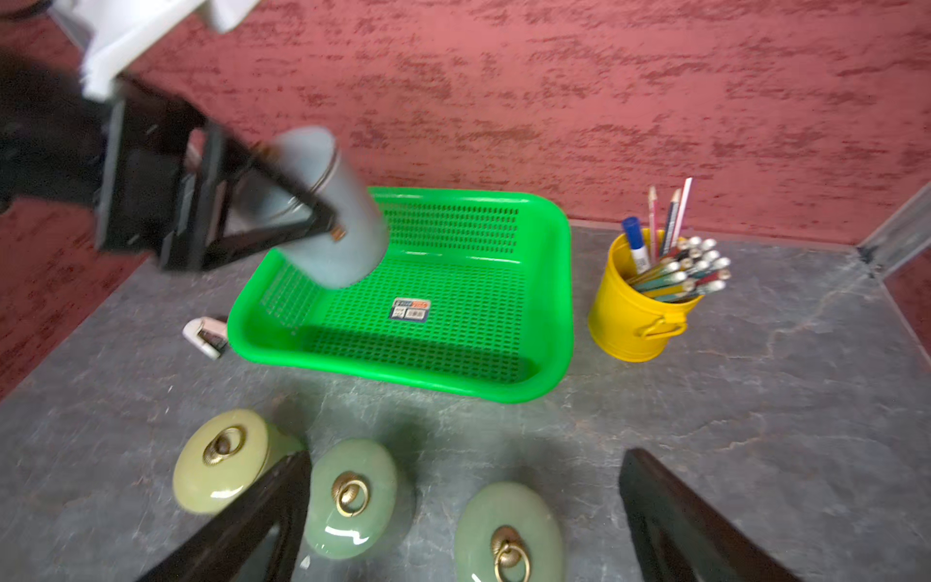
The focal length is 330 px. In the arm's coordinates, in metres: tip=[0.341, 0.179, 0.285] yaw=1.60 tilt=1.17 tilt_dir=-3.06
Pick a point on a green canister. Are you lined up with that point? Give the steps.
Green canister: pixel (509, 540)
Spot straight below the gripper: (492, 538)
Error right in the image ~ 0.012 m
Error up in the image ~ -0.001 m
Image right, in the arm's axes = (cos(yaw), sin(yaw)) = (cos(1.60), sin(1.60)) = (-0.029, 1.000)
Image up, in the arm's axes = (-sin(yaw), cos(yaw)) = (-1.000, -0.029)
Move = error right * image right + error up * image up = 0.012 * (-0.029, 1.000) + (-0.001) * (-1.000, -0.029) = (0.001, 0.012) m
Goal = tip + move = (0.341, 0.179) + (0.001, 0.012) = (0.342, 0.191) m
Distance to move = sqrt(0.001**2 + 0.012**2) = 0.012 m
Lined up (within 0.02 m)? 0.012 < 0.02, so yes
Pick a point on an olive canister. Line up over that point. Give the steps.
Olive canister: pixel (237, 445)
Spot straight below the gripper: (492, 538)
Error right in the image ~ -0.217 m
Error up in the image ~ 0.061 m
Image right, in the arm's axes = (cos(yaw), sin(yaw)) = (cos(1.60), sin(1.60)) = (-0.029, 1.000)
Image up, in the arm's axes = (-sin(yaw), cos(yaw)) = (-1.000, -0.029)
Move = error right * image right + error up * image up = -0.217 * (-0.029, 1.000) + 0.061 * (-1.000, -0.029) = (-0.055, -0.219) m
Goal = tip + move = (0.341, 0.179) + (-0.055, -0.219) = (0.286, -0.040) m
Distance to move = sqrt((-0.055)**2 + (-0.219)**2) = 0.226 m
Lined up to begin with (within 0.02 m)? 0.226 >= 0.02, so no
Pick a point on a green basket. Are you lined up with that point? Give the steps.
Green basket: pixel (476, 255)
Spot straight below the gripper: (492, 538)
Error right in the image ~ -0.007 m
Error up in the image ~ 0.335 m
Image right, in the arm's axes = (cos(yaw), sin(yaw)) = (cos(1.60), sin(1.60)) = (-0.029, 1.000)
Image up, in the arm's axes = (-sin(yaw), cos(yaw)) = (-1.000, -0.029)
Move = error right * image right + error up * image up = -0.007 * (-0.029, 1.000) + 0.335 * (-1.000, -0.029) = (-0.335, -0.017) m
Goal = tip + move = (0.341, 0.179) + (-0.335, -0.017) = (0.006, 0.162) m
Distance to move = sqrt((-0.335)**2 + (-0.017)**2) = 0.335 m
Lined up (within 0.02 m)? 0.335 >= 0.02, so no
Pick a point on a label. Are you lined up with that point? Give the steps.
Label: pixel (409, 310)
Spot straight below the gripper: (492, 538)
Error right in the image ~ -0.107 m
Error up in the image ~ 0.252 m
Image right, in the arm's axes = (cos(yaw), sin(yaw)) = (cos(1.60), sin(1.60)) = (-0.029, 1.000)
Image up, in the arm's axes = (-sin(yaw), cos(yaw)) = (-1.000, -0.029)
Move = error right * image right + error up * image up = -0.107 * (-0.029, 1.000) + 0.252 * (-1.000, -0.029) = (-0.249, -0.114) m
Goal = tip + move = (0.341, 0.179) + (-0.249, -0.114) = (0.092, 0.065) m
Distance to move = sqrt((-0.249)**2 + (-0.114)**2) = 0.274 m
Lined up (within 0.02 m)? 0.274 >= 0.02, so no
